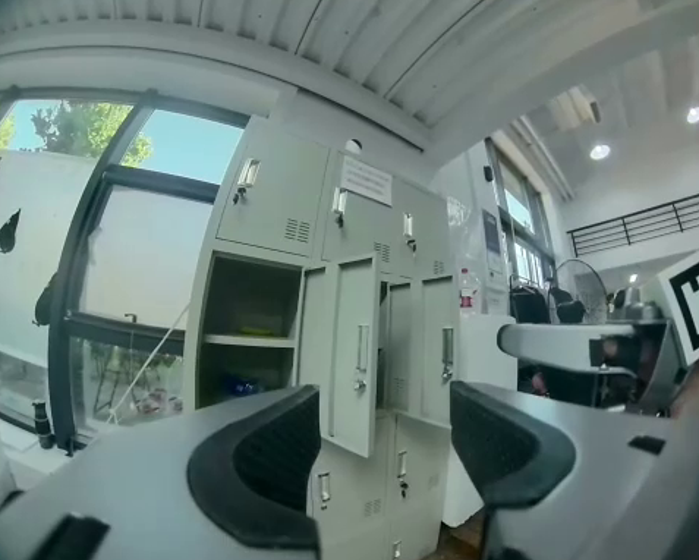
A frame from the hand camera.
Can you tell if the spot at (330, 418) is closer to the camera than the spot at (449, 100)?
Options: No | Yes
Yes
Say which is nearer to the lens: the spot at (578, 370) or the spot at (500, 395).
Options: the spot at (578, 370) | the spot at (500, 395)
the spot at (500, 395)
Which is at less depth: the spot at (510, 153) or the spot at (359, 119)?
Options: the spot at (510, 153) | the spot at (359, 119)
the spot at (359, 119)
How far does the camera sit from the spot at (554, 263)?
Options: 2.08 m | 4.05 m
4.05 m
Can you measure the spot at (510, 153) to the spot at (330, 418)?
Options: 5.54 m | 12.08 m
5.54 m
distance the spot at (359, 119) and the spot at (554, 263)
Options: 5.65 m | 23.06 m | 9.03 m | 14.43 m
5.65 m
